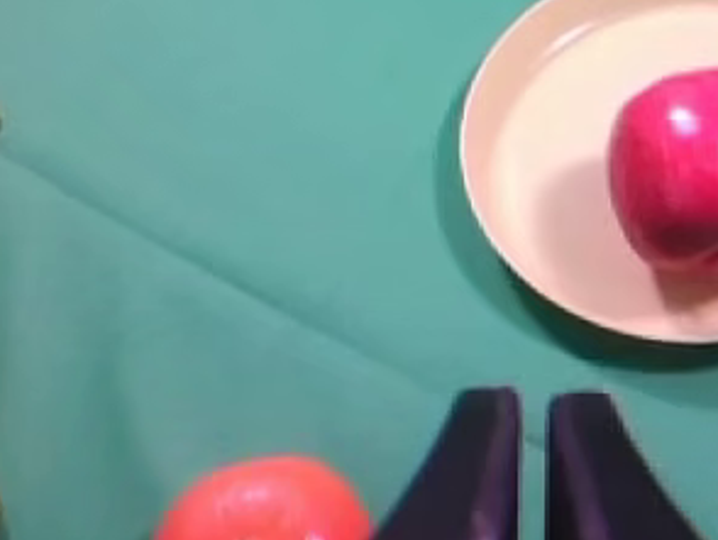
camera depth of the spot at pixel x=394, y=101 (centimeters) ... 54.5
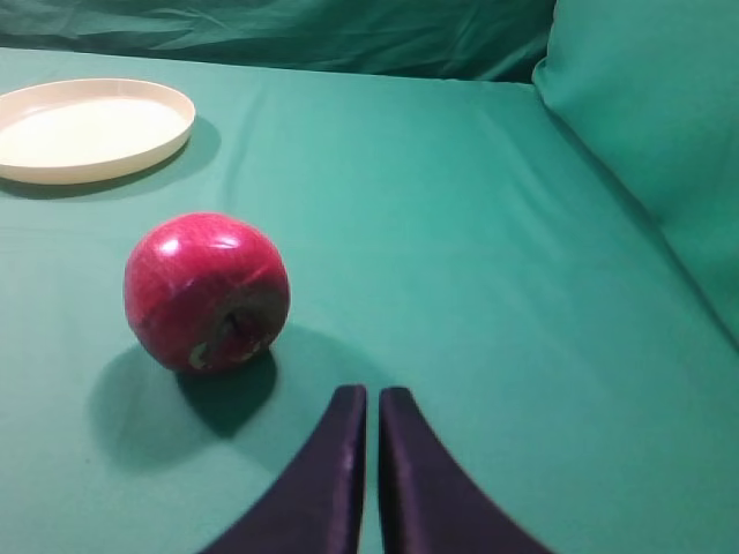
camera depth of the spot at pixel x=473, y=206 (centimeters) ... 48.8
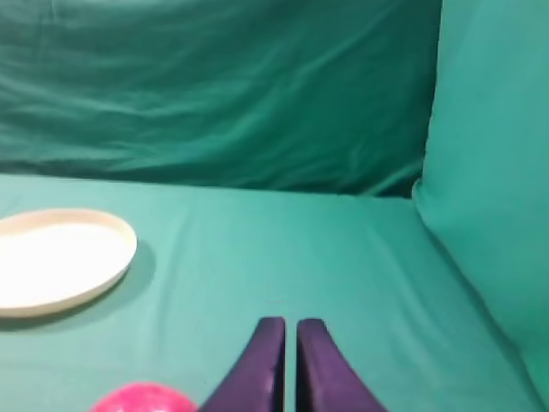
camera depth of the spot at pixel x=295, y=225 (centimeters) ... 68.0
